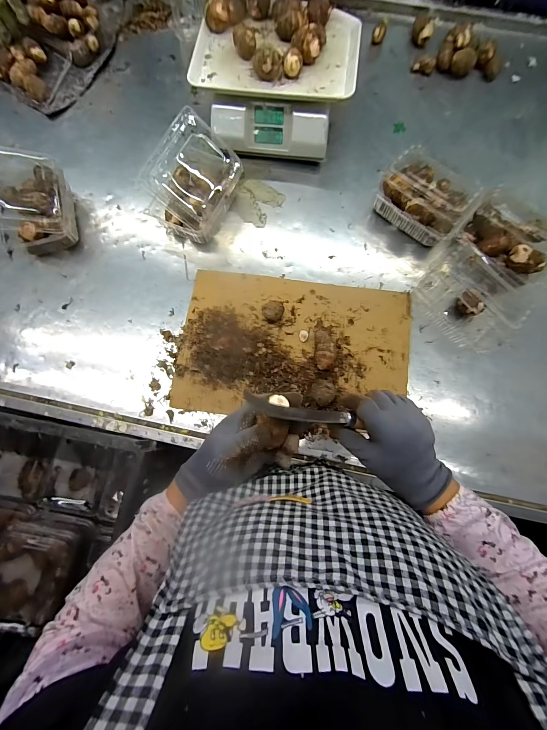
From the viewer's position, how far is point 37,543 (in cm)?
54.8

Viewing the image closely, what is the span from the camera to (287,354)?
1.812ft

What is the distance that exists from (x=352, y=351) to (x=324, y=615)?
42.4cm

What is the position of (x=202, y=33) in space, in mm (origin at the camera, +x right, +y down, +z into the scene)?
(-134, -622, 558)

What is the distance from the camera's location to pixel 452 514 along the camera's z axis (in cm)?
31.2

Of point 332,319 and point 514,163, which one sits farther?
point 514,163

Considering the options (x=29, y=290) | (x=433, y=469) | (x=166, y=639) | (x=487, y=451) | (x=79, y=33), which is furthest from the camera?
(x=79, y=33)

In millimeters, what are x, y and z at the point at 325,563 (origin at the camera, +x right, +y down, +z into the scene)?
(37, 142, 219)

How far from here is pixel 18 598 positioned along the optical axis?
0.538 metres

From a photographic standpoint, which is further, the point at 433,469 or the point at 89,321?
the point at 89,321

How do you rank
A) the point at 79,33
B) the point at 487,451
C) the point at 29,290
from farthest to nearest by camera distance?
the point at 79,33 > the point at 29,290 > the point at 487,451

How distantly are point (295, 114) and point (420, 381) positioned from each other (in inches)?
21.67

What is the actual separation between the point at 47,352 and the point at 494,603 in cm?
69.3

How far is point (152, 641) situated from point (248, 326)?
441 millimetres

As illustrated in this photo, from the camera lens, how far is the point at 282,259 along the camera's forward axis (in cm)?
60.0

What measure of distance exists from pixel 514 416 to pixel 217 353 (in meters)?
0.527

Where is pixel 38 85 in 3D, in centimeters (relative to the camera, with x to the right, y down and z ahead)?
(-49.8, -59.2, 62.7)

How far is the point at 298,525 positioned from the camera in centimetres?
25.1

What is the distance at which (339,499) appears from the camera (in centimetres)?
29.1

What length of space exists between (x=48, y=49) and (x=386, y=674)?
3.691 feet

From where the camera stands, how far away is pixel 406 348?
559mm

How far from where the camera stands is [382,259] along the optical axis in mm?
616

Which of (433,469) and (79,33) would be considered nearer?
(433,469)
